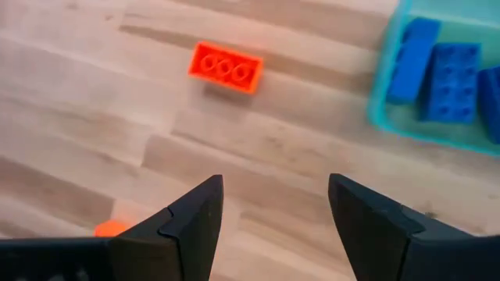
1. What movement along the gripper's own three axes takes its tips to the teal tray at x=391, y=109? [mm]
118 mm to the right / 0 mm up / 139 mm forward
